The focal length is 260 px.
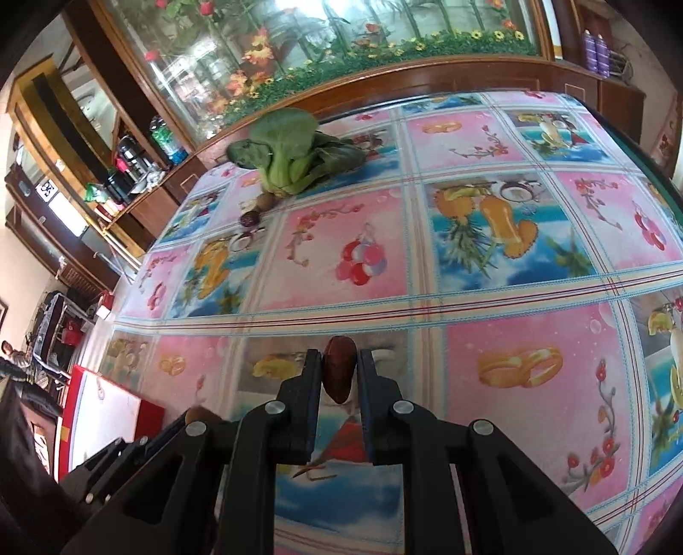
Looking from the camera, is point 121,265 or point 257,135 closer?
point 257,135

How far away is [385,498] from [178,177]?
4.779 ft

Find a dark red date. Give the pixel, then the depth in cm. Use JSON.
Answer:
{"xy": [338, 372], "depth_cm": 11.1}

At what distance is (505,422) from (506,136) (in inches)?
11.41

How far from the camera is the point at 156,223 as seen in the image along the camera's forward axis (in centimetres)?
125.8

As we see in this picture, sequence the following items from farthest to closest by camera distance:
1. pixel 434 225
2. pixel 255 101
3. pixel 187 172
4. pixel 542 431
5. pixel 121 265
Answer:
1. pixel 121 265
2. pixel 187 172
3. pixel 255 101
4. pixel 434 225
5. pixel 542 431

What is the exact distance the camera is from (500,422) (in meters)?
0.101

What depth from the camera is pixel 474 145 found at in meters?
0.227

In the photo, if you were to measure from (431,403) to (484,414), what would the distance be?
3.0 centimetres

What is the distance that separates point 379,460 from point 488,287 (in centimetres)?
12.4

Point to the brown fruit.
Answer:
[199,414]

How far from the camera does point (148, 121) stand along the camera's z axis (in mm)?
917

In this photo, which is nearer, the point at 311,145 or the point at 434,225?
the point at 434,225

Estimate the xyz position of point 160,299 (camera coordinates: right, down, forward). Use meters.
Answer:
(-0.230, 0.013, 0.284)

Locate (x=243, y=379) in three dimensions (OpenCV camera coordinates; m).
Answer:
(-0.067, 0.065, 0.171)

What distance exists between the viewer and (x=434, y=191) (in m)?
0.208

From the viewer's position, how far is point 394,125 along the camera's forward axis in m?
0.295

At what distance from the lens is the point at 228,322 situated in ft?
0.689

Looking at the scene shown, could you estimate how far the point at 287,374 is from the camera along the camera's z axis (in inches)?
6.37
